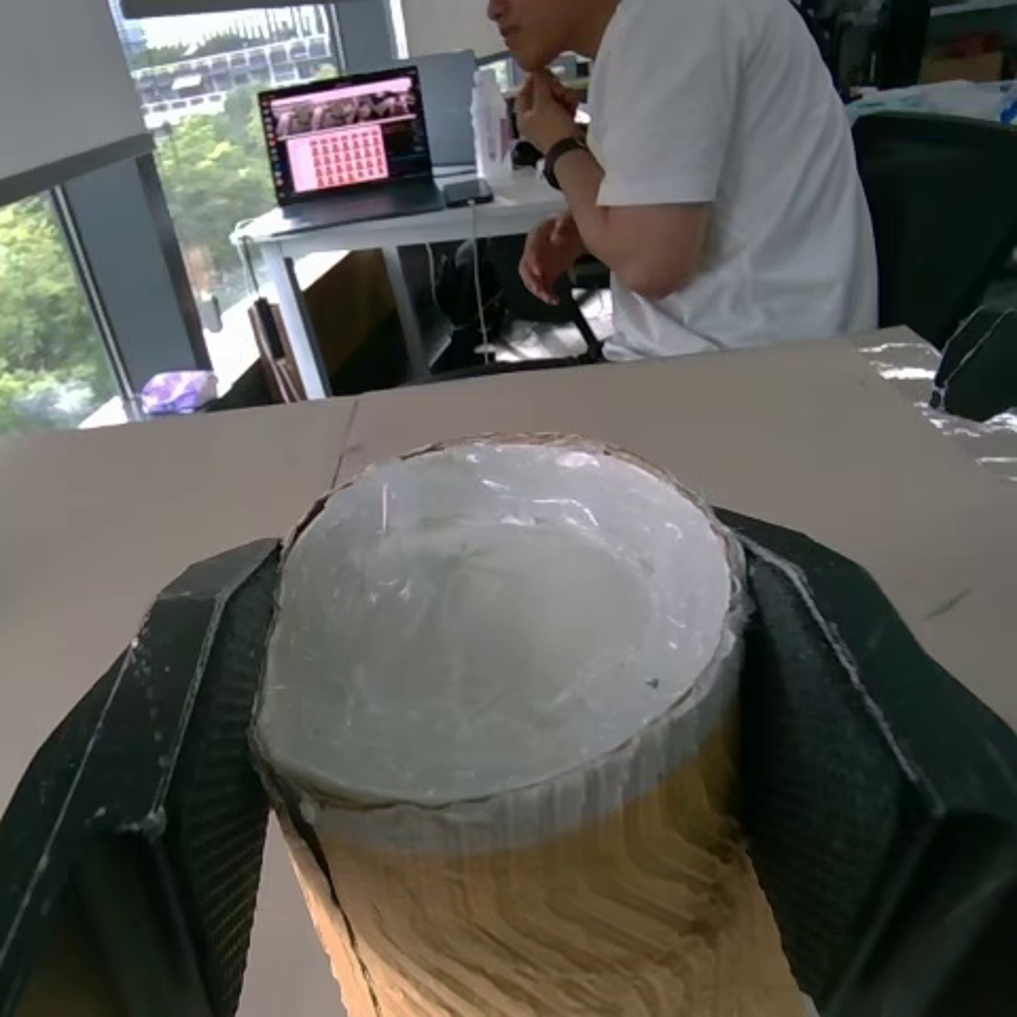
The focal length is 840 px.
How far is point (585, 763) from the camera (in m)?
0.067
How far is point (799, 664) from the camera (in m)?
0.068
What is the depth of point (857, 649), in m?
0.065
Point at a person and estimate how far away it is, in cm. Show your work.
Location: (683, 172)
Endpoints: (558, 182), (852, 145)
Span in pixels = sqrt((852 - 558)^2 + (182 - 145)^2) = 296 px
Real span ≈ 30.2 cm
Depth = focal length * real span / span in pixels = 840 * 30.2 / 296 = 85.7 cm
